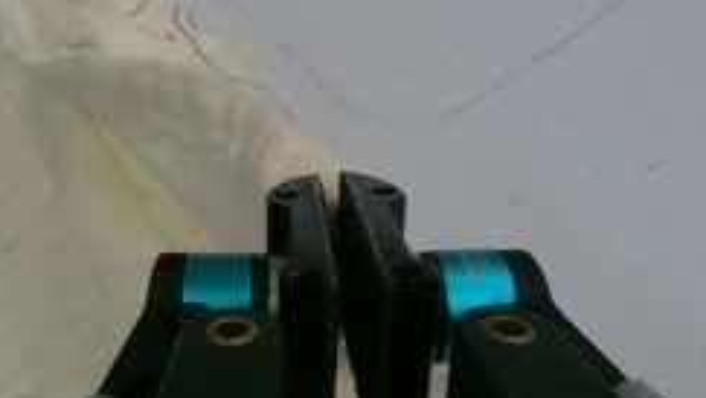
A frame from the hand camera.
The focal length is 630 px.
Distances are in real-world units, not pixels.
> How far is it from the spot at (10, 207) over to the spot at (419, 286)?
19.4cm or so.
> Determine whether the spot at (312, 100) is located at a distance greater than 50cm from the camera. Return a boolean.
false
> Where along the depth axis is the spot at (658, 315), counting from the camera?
Close to 17.7cm.
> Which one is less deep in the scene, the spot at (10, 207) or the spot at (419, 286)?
Closer: the spot at (419, 286)
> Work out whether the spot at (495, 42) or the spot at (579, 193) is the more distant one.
the spot at (495, 42)
